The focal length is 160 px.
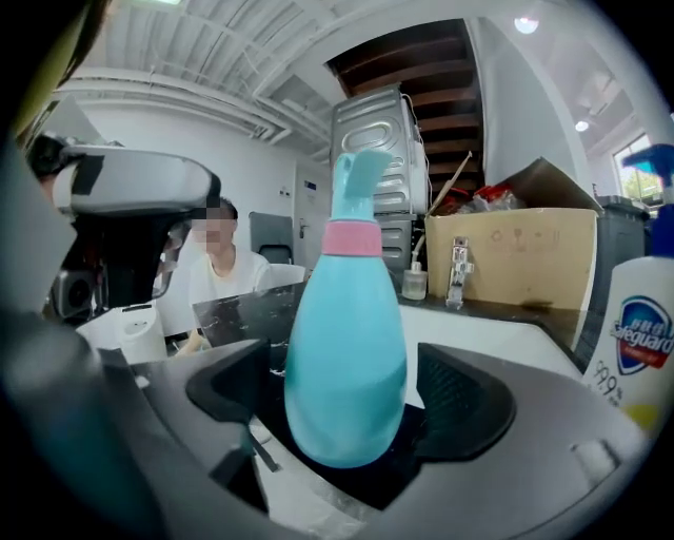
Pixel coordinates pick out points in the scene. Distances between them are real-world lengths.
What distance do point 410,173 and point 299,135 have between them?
2495 millimetres

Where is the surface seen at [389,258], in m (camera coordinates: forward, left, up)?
(0.770, -0.248, 0.041)

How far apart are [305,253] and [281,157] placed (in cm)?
160.3

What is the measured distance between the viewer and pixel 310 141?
2.38 metres

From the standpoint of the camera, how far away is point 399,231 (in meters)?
0.72

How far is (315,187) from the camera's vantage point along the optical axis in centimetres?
270.9

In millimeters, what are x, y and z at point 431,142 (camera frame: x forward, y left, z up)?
(1369, -1032, 1395)

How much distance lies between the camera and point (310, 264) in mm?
2791

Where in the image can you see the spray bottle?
[345, 369]

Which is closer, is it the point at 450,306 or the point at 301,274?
the point at 450,306

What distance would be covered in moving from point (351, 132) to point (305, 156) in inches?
83.16

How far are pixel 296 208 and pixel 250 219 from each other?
3.056 feet

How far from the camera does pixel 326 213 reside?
3019 mm

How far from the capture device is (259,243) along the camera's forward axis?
179.8cm

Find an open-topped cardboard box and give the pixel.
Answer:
(506,253)

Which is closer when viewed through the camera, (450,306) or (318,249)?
(450,306)

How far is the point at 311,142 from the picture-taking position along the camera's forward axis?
240.5cm

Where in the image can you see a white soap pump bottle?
(637, 338)

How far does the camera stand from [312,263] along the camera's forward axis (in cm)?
282.7

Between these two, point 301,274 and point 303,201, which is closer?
point 301,274
